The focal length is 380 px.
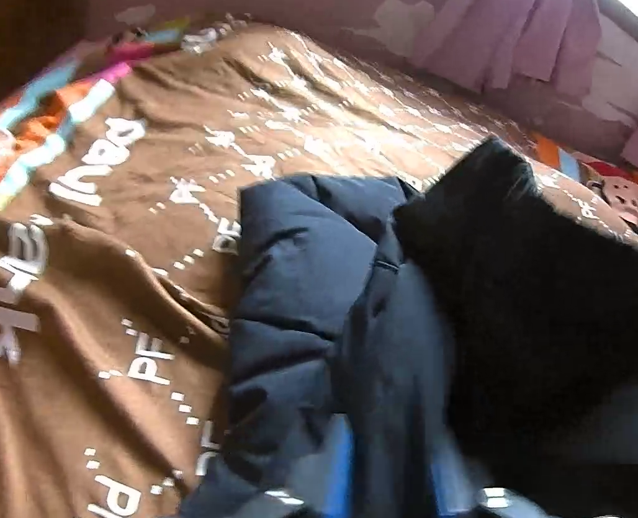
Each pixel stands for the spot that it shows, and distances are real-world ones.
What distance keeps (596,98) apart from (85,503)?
4.192 ft

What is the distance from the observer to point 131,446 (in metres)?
0.16

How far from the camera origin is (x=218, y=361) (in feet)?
0.67

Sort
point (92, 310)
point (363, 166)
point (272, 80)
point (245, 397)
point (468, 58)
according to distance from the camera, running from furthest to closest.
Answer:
point (468, 58) → point (272, 80) → point (363, 166) → point (92, 310) → point (245, 397)

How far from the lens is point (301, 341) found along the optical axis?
16.3 cm

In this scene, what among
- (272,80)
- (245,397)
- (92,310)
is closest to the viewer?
(245,397)

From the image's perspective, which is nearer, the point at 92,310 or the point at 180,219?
the point at 92,310

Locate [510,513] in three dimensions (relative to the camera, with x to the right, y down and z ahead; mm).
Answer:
(38, 51, 57)

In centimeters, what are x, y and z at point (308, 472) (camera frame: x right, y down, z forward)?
(-0.4, 5.0, 8.1)

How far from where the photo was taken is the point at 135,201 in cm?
31.0

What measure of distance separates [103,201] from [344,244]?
25.1 cm

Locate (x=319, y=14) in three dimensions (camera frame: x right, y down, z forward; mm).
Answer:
(-27, -600, 795)

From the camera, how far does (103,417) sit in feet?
0.56

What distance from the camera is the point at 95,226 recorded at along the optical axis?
29.2cm

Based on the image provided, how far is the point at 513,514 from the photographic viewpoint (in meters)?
0.06

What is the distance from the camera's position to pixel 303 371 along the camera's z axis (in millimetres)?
153

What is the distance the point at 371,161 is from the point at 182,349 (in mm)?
276

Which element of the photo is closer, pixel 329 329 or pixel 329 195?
pixel 329 329

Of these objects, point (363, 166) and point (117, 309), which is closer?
point (117, 309)

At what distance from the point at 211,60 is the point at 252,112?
0.16m

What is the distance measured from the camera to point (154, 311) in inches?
8.72

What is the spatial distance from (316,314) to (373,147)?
29.0cm

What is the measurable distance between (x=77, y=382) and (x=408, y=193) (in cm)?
27.1
